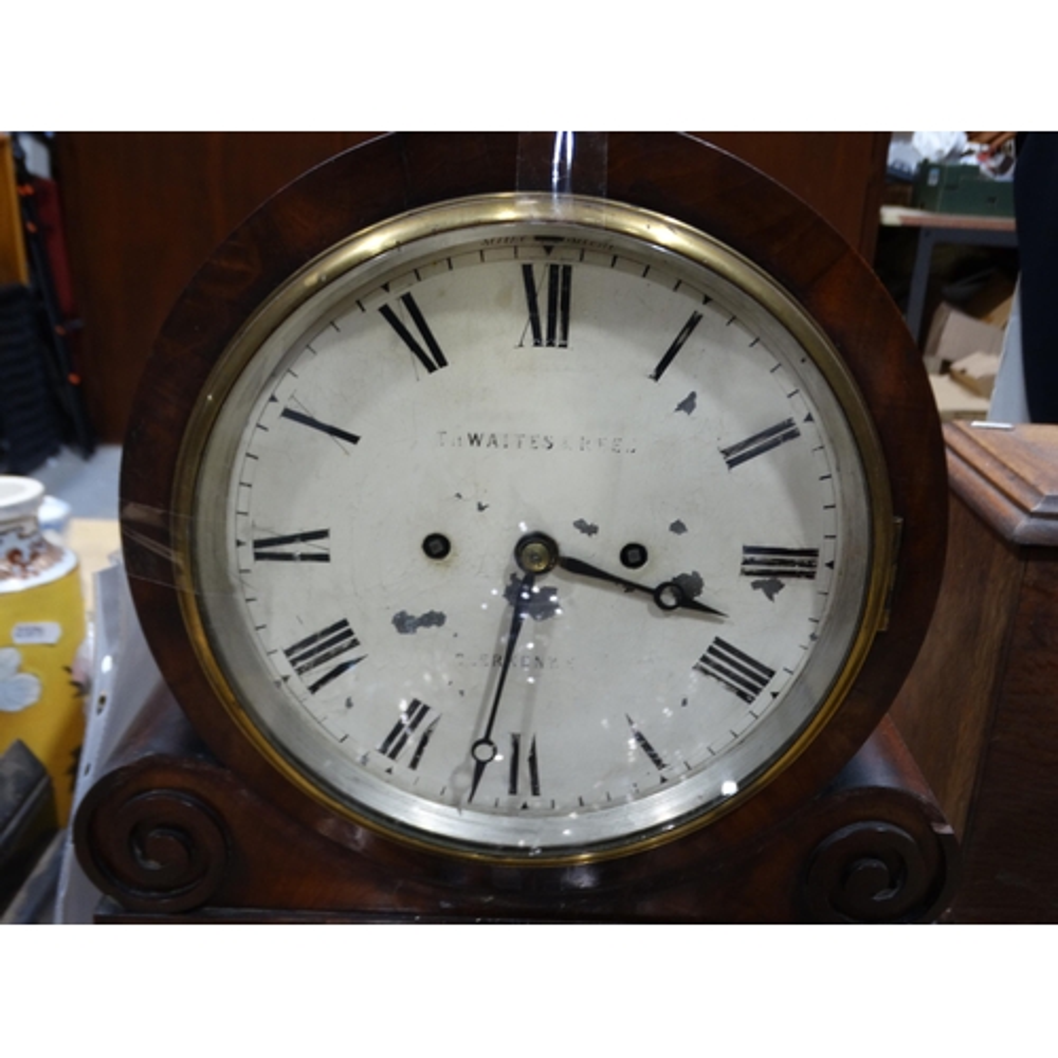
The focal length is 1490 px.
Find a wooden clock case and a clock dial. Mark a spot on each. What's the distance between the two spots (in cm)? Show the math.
Wooden clock case: pixel (350, 870), depth ≈ 55.0 cm
Clock dial: pixel (532, 527), depth ≈ 52.0 cm
Offset across the image ≈ 14.3 cm
Depth offset = 55.0 - 52.0 = 3.0 cm
Straight-line distance = sqrt(offset across the image^2 + depth offset^2) = sqrt(14.3^2 + 3.0^2) = 14.6 cm
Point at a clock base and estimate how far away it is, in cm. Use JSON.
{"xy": [316, 879], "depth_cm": 55.0}
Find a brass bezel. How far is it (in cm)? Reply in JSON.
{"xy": [604, 225], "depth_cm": 48.3}
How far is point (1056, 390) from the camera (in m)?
0.749
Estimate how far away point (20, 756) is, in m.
0.642
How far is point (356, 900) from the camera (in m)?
0.554
